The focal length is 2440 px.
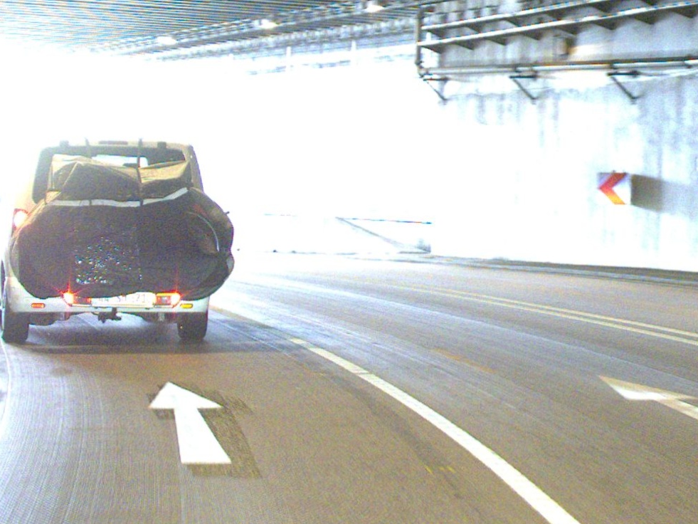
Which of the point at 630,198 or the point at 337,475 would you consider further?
the point at 630,198

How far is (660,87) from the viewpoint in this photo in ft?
126

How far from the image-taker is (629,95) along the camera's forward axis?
39453 millimetres

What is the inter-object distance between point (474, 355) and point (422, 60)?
31.8 m

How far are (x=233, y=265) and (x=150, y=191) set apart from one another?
923mm

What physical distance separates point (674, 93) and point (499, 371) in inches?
769

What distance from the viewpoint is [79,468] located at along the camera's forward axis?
12.8 m

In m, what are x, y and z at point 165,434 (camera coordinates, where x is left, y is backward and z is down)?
(1.08, -14.48, 1.01)

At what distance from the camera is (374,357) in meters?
20.2

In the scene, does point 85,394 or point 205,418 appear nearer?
point 205,418

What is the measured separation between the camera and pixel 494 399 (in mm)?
16587

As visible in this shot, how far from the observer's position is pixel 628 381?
18.1 metres

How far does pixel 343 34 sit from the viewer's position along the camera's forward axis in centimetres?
5656

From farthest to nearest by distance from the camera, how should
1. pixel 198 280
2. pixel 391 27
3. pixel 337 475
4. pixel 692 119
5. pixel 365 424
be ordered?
pixel 391 27 > pixel 692 119 > pixel 198 280 > pixel 365 424 > pixel 337 475

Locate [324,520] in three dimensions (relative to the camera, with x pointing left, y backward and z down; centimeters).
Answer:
(11, -1099, 115)

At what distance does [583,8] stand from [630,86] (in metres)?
1.79

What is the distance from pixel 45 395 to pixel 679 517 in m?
6.99

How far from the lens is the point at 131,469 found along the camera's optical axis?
1287 cm

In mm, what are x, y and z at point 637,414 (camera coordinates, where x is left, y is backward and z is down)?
(-1858, -15701, 973)

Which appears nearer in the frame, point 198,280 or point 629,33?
point 198,280

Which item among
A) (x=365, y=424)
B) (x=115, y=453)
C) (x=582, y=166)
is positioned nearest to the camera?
(x=115, y=453)

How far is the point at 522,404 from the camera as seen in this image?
1634 centimetres

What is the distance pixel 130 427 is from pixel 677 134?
23830 mm
